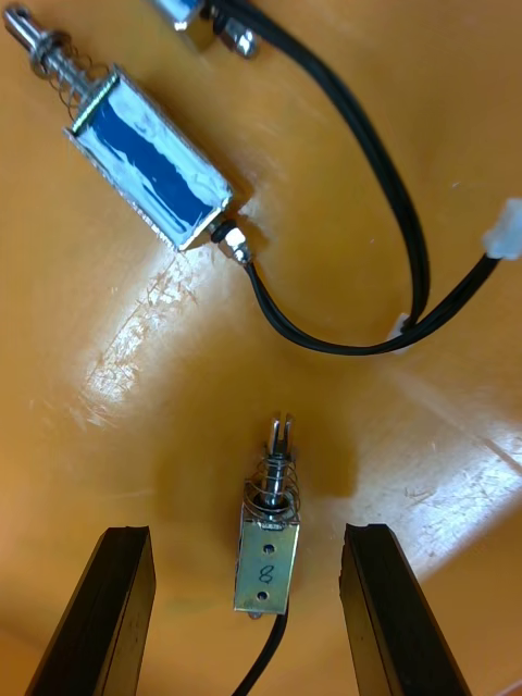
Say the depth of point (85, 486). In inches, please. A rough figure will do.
5
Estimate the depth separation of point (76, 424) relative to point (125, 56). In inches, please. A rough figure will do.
1
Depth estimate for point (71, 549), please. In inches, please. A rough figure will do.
5
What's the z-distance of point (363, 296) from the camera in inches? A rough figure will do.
4
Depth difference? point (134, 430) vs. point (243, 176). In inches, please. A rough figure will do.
1
